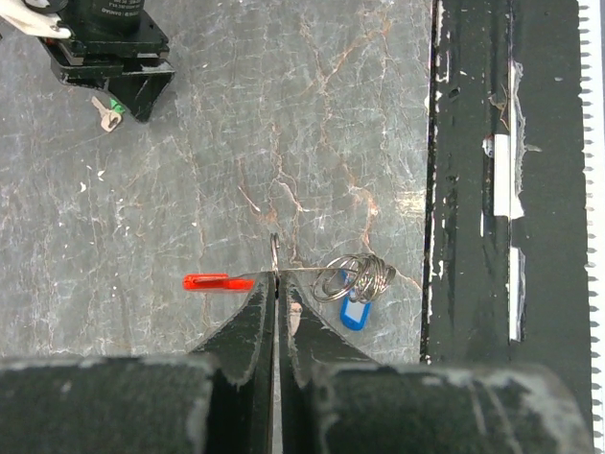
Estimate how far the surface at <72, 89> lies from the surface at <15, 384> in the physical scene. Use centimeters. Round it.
approx. 52 cm

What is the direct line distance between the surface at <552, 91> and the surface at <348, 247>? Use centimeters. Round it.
approx. 21 cm

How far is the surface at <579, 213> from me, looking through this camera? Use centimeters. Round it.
approx. 33 cm

